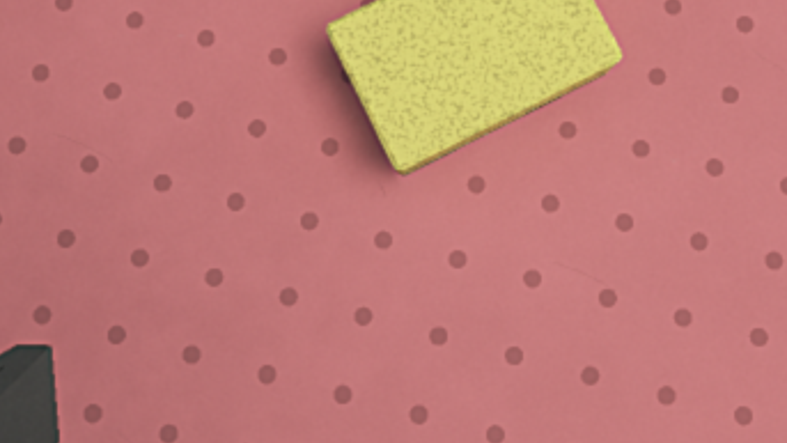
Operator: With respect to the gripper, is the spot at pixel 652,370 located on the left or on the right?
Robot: Pretty sure it's right.
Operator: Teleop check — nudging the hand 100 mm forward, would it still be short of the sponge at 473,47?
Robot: Yes
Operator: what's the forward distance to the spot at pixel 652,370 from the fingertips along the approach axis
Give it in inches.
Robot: Approximately 10.8 in.
